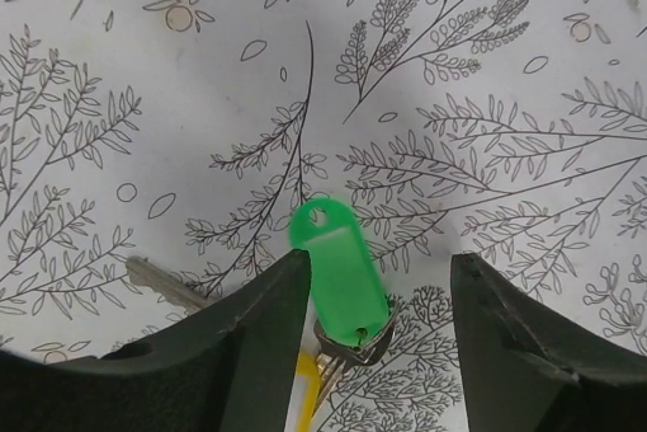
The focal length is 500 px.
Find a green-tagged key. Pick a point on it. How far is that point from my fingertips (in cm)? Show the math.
Where the fingertips would meet: pixel (377, 264), depth ≈ 14.9 cm
Green-tagged key: pixel (345, 283), depth ≈ 15.4 cm
Ahead = object depth − fingertip depth = 15.4 − 14.9 = 0.5 cm
Right of the fingertips ≈ -1.0 cm
Down from the fingertips ≈ 0.7 cm
Straight-line distance = √(ahead² + right² + down²) = √(0.5² + (-1.0)² + 0.7²) = 1.3 cm
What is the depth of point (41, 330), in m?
0.158
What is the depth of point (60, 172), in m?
0.151
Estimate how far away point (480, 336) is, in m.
0.105
